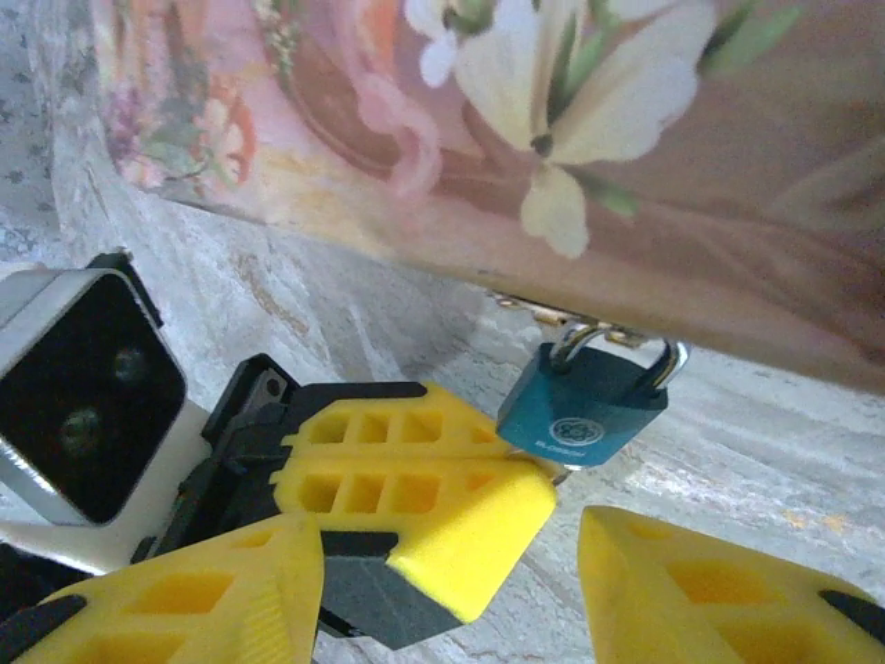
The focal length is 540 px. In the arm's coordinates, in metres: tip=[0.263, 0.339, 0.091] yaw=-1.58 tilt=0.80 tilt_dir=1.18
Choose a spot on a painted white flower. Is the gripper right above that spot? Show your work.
Painted white flower: pixel (625, 97)
Going straight down, the gripper lands at: (635, 427)
Gap right in the image ~ 0.036 m
Gap up in the image ~ 0.063 m
Image right, in the arm's axes = (cos(yaw), sin(yaw)) = (cos(-1.58), sin(-1.58)) = (-0.009, -1.000)
Image up, in the arm's axes = (-sin(yaw), cos(yaw)) = (1.000, -0.009)
Move = gap right * image right + gap up * image up = 0.036 * (-0.009, -1.000) + 0.063 * (1.000, -0.009) = (0.063, -0.037) m
Goal = tip + move = (0.263, 0.339) + (0.063, -0.037) = (0.326, 0.302) m
Distance to move = sqrt(0.063**2 + (-0.037)**2) = 0.073 m
Lined up (within 0.02 m)? 0.073 >= 0.02, so no
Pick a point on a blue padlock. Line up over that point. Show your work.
Blue padlock: pixel (578, 401)
Going straight down, the gripper lands at: (635, 427)
Gap right in the image ~ 0.012 m, after correcting for the viewing angle (in raw pixels, the point is left of the landing spot)
Gap up in the image ~ 0.022 m
Image right, in the arm's axes = (cos(yaw), sin(yaw)) = (cos(-1.58), sin(-1.58)) = (-0.009, -1.000)
Image up, in the arm's axes = (-sin(yaw), cos(yaw)) = (1.000, -0.009)
Move = gap right * image right + gap up * image up = 0.012 * (-0.009, -1.000) + 0.022 * (1.000, -0.009) = (0.022, -0.012) m
Goal = tip + move = (0.263, 0.339) + (0.022, -0.012) = (0.285, 0.327) m
Distance to move = sqrt(0.022**2 + (-0.012)**2) = 0.025 m
Lined up already (within 0.02 m)? 0.025 >= 0.02, so no
